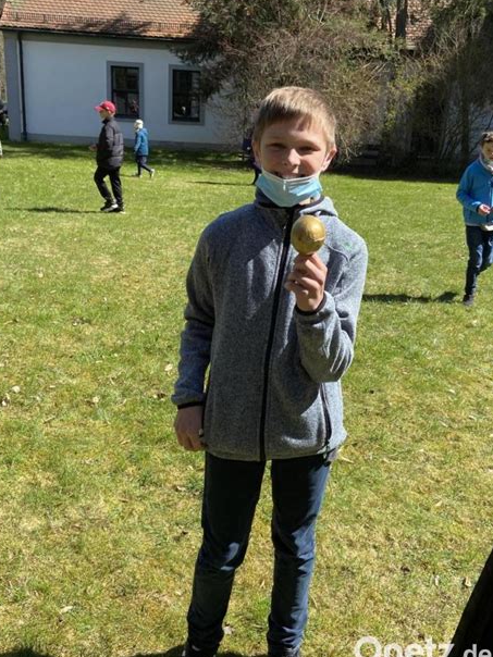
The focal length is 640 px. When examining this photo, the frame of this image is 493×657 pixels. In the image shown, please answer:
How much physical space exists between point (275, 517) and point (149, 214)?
978cm

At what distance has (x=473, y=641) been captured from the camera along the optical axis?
185 centimetres

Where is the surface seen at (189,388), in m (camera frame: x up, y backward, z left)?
(-0.20, -2.16, 0.19)

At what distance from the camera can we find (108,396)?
15.4 feet

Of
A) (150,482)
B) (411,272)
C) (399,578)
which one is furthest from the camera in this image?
(411,272)

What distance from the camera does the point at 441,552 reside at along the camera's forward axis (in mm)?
3291

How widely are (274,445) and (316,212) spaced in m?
0.75

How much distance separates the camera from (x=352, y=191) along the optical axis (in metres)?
17.1

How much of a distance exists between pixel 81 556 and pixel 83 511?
0.35 m

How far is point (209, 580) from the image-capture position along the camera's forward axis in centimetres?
231

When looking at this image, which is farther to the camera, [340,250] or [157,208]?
[157,208]

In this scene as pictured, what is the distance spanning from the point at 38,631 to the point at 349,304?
1.96 m

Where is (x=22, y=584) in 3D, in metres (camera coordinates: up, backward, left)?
(-1.18, -2.93, 1.03)

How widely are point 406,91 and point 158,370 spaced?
18.7m

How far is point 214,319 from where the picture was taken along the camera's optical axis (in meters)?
2.19

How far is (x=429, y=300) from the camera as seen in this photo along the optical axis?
24.1ft

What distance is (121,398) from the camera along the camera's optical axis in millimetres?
4672

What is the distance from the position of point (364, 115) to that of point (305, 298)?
1991 centimetres

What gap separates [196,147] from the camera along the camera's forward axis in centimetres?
2585

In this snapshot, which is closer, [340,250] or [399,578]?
[340,250]

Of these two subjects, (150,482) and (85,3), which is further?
(85,3)

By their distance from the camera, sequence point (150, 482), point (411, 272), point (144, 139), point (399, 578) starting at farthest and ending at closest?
point (144, 139), point (411, 272), point (150, 482), point (399, 578)

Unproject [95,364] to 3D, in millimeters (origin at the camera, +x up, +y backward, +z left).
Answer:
(-296, -5198, 1231)
